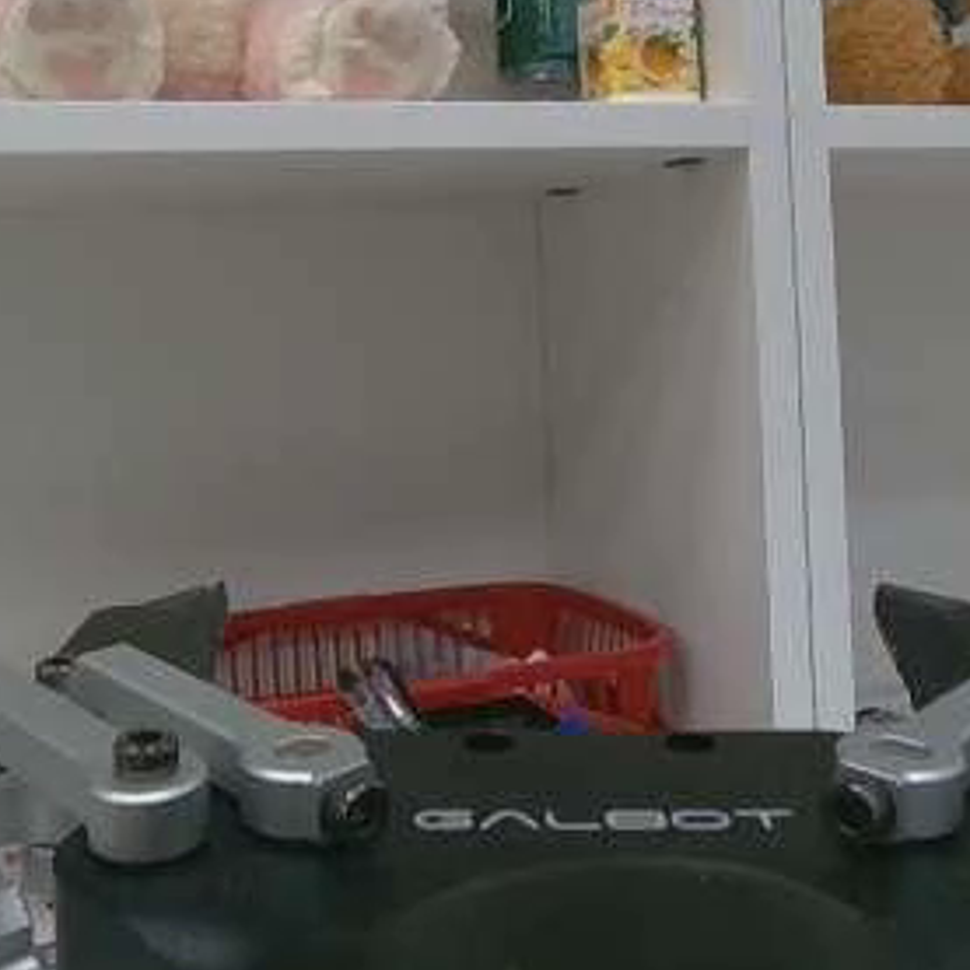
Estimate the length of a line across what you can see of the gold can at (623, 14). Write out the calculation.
Actual span ~ 4.9 cm
Endpoints: (583, 14), (698, 14)
Span in pixels = 698 - 583 = 115 px
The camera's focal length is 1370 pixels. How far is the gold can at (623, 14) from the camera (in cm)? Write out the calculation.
Depth = focal length * actual span / span in pixels = 1370 * 4.9 / 115 = 58.4 cm
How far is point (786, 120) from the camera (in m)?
0.56
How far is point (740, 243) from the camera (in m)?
0.56
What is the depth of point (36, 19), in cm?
48.0
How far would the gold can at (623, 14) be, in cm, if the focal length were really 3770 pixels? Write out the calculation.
Depth = focal length * actual span / span in pixels = 3770 * 4.9 / 115 = 160.6 cm
